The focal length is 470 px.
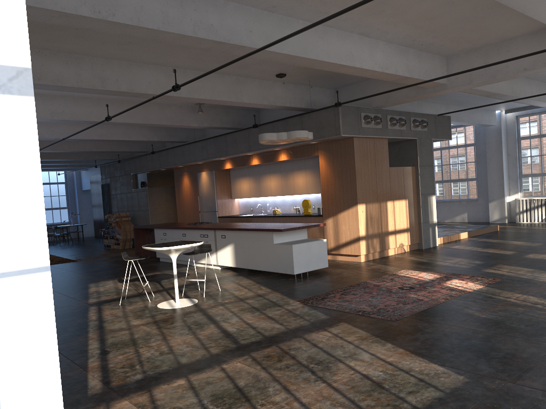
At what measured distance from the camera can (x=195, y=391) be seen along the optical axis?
13.0 feet

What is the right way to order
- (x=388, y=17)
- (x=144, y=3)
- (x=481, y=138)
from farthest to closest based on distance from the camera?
(x=481, y=138) > (x=388, y=17) > (x=144, y=3)

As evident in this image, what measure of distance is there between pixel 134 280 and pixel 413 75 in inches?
269

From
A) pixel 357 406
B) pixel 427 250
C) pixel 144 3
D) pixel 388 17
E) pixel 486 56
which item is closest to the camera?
pixel 357 406

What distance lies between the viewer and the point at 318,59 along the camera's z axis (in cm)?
670

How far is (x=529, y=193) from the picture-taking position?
1642 centimetres

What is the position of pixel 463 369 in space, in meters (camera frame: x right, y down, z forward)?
(1.46, 1.33, 4.04)

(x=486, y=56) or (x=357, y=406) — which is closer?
(x=357, y=406)

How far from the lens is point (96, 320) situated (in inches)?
264

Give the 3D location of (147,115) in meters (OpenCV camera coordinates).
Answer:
(-3.42, -2.33, 11.11)

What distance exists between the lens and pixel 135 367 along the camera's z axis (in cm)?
466

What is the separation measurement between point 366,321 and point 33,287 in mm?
4521

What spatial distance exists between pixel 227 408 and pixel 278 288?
14.5ft

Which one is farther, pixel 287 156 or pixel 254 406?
pixel 287 156

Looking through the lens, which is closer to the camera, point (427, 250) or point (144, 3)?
point (144, 3)

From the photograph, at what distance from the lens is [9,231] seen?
1.62m

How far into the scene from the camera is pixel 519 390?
358cm

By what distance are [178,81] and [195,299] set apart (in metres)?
3.86

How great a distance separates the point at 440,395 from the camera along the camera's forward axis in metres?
3.59

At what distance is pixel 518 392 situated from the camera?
3.55 m

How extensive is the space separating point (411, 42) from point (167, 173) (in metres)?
11.7

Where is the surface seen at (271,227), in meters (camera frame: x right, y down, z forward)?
(-0.44, 0.24, 9.36)

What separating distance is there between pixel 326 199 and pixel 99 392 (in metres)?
7.39
